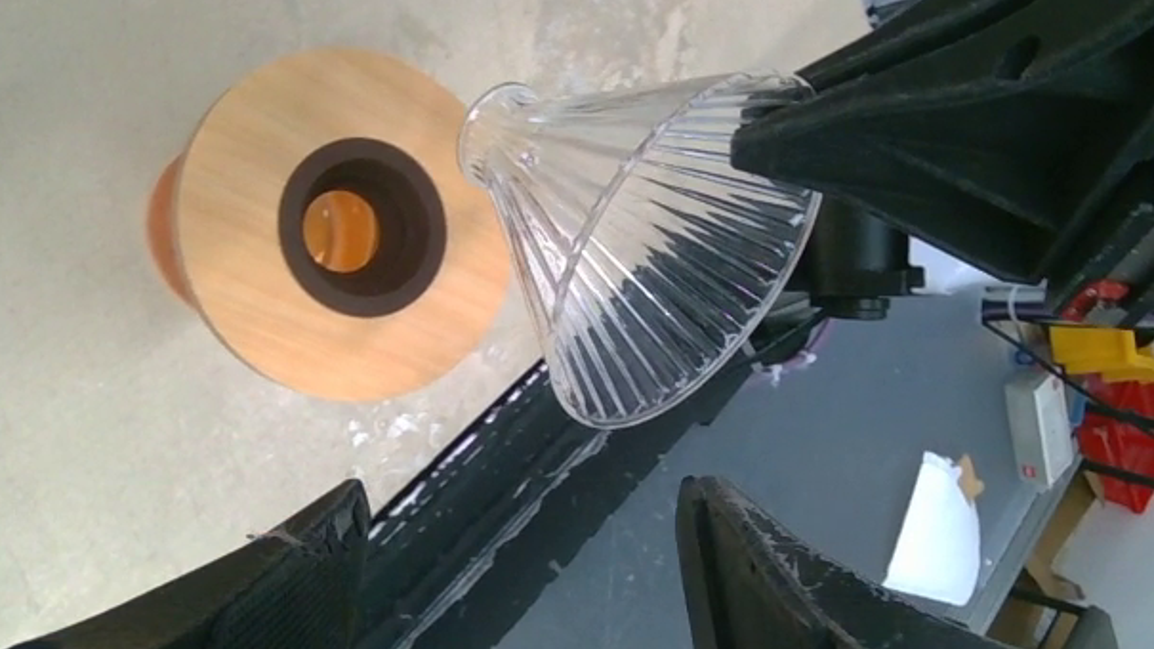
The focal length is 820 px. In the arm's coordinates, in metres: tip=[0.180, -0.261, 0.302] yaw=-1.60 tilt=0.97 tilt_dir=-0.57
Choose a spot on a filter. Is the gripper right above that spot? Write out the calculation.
Filter: at (657, 237)
Going straight down, the gripper lands at: (187, 386)
Offset right in the picture ≈ 0.066 m
Offset up in the picture ≈ 0.053 m
Picture right, in the arm's axes = (cos(yaw), sin(yaw)) = (cos(-1.60), sin(-1.60)) = (-0.029, -1.000)
Picture up, in the arm's axes = (-sin(yaw), cos(yaw)) = (1.000, -0.029)
Move = offset right * picture right + offset up * picture up = 0.066 * (-0.029, -1.000) + 0.053 * (1.000, -0.029) = (0.051, -0.068) m
Target = tip + move = (0.180, -0.261) + (0.051, -0.068) = (0.231, -0.329) m
Length of the move = sqrt(0.051^2 + (-0.068)^2) = 0.085 m
Lined up (within 0.02 m)? 0.085 >= 0.02, so no
